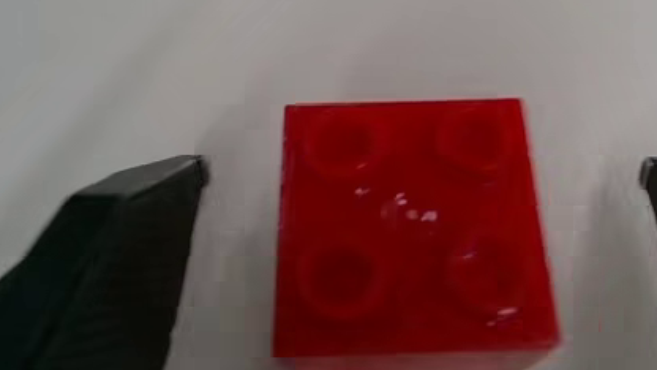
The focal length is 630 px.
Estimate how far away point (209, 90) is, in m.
0.125
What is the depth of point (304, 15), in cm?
13.7
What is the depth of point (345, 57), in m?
0.131
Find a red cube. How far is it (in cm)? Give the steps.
Pixel: (412, 242)
Endpoints: (277, 249), (544, 241)
Apparent size = √((544 − 277)² + (249 − 241)²) = 267 px
Physical size ≈ 3.3 cm
Distance from the camera = focal length × physical size / apparent size = 630 × 3.3 / 267 = 7.8 cm
